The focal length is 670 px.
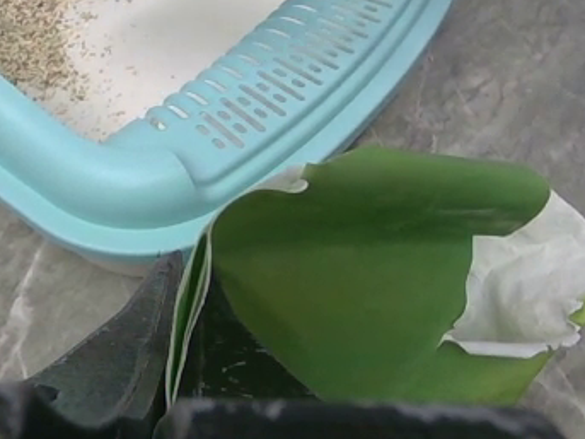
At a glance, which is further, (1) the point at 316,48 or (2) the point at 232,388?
(1) the point at 316,48

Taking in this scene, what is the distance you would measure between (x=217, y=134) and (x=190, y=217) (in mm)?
46

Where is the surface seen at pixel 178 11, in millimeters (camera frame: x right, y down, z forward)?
(-89, -163, 511)

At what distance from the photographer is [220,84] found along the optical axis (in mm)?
350

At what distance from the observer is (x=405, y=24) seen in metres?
0.383

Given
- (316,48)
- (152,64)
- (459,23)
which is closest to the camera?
(316,48)

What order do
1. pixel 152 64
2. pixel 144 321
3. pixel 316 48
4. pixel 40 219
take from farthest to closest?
pixel 152 64 → pixel 316 48 → pixel 40 219 → pixel 144 321

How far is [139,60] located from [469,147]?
24.4 cm

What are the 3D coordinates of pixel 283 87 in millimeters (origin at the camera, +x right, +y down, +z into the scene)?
(-5, -68, 347)

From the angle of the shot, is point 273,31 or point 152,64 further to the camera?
point 152,64

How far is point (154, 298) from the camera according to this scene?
117 mm

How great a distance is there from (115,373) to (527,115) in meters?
0.460

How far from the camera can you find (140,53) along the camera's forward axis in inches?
19.09

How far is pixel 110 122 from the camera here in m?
0.453

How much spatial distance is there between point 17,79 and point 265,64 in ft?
0.692

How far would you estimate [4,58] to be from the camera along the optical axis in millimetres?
466

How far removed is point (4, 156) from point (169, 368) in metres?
0.265

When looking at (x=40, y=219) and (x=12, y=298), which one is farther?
(x=12, y=298)

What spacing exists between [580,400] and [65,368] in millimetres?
369

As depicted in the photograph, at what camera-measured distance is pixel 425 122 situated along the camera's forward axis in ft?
1.579

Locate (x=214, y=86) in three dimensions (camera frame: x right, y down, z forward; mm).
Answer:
(-42, -71, 352)

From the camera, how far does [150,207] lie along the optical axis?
11.98 inches

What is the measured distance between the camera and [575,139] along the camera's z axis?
1.593ft
